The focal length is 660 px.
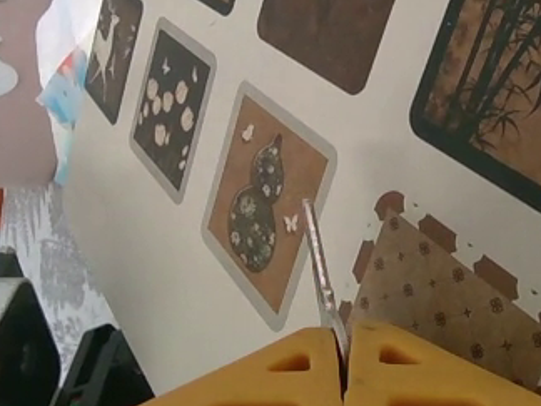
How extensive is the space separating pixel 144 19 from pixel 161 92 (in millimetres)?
27

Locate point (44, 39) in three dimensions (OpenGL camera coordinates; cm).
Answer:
(-11.9, 8.7, -35.4)

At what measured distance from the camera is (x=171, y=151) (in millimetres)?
171

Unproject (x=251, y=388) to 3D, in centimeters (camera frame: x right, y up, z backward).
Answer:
(-0.2, -2.1, -7.8)

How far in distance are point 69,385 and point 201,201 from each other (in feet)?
0.363

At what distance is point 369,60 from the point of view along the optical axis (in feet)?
0.353

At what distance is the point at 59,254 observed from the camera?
1.701 ft

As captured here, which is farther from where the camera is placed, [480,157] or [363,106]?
[363,106]

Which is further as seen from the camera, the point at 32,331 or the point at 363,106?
the point at 32,331

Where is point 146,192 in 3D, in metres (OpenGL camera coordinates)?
(-0.033, 0.003, -0.183)

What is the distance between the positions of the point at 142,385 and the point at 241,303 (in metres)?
0.104

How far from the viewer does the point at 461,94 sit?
0.301 ft

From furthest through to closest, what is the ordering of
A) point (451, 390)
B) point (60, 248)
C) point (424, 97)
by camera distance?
point (60, 248), point (424, 97), point (451, 390)

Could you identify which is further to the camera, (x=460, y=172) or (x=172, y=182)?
(x=172, y=182)

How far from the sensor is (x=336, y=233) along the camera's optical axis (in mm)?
116

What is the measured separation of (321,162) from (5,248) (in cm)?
59.3

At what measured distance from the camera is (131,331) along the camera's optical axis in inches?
7.52

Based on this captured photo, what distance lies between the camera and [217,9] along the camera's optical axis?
15.2cm

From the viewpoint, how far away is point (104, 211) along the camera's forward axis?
0.689ft

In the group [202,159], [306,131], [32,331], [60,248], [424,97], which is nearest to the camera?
[424,97]

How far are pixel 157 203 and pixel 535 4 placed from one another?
0.386 feet

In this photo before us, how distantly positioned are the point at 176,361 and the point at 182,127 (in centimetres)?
5.7

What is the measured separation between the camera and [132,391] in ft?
0.751
